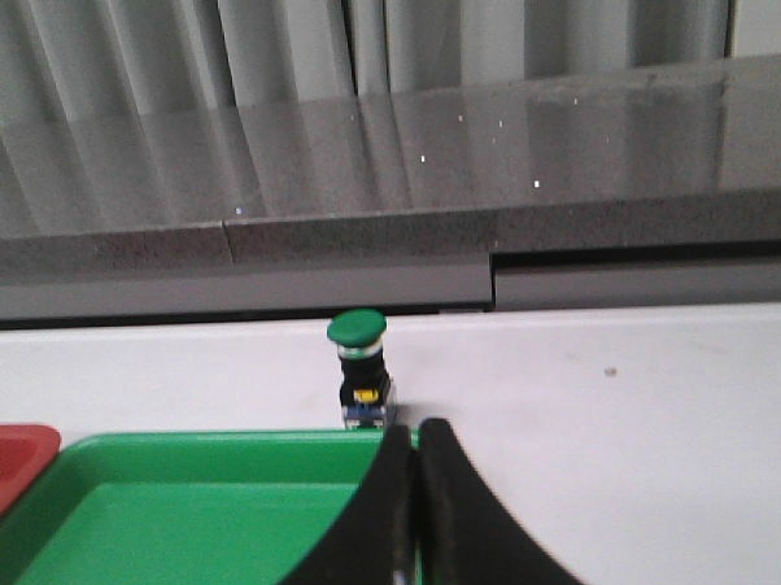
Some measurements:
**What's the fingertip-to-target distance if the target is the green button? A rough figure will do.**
0.28 metres.

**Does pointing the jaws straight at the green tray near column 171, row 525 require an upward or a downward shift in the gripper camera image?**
Down.

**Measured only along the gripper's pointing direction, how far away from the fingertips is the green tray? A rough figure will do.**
0.20 metres.

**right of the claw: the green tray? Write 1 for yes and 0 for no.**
0

